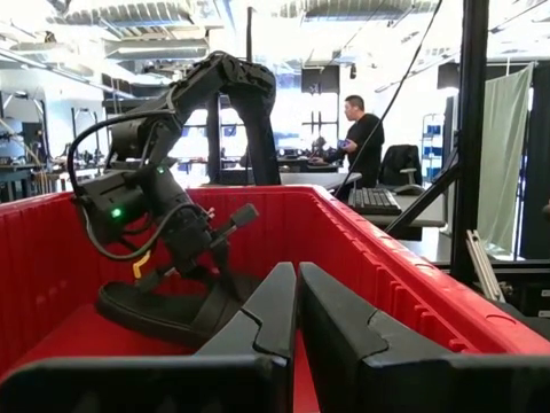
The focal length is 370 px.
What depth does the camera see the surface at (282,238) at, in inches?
~23.4 in

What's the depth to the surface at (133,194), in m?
~0.432 m

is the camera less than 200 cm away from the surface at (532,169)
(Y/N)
N

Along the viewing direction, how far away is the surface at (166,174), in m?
~0.450 m

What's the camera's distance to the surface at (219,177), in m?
~1.316 m

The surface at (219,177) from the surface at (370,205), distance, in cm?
~53.3 cm

